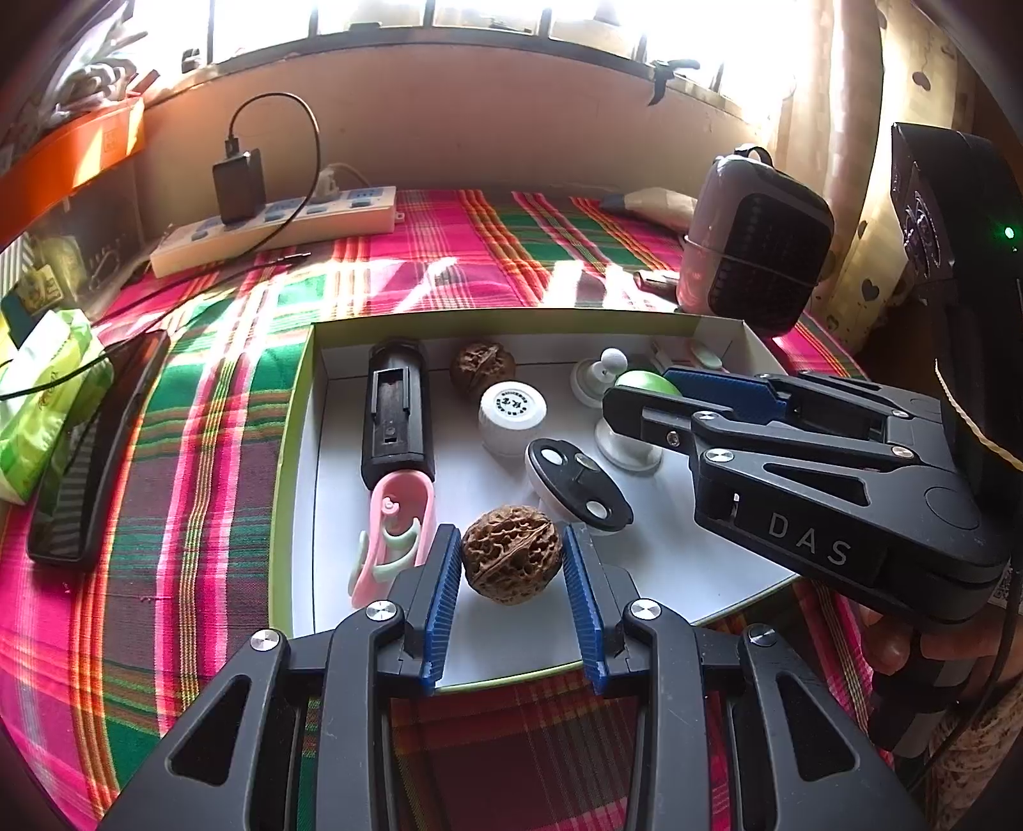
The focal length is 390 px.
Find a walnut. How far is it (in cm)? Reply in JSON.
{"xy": [511, 554], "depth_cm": 10.5}
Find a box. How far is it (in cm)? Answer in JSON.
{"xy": [299, 409], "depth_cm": 13.1}
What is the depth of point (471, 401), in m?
0.172
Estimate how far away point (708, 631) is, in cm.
7.2
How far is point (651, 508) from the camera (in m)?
0.157
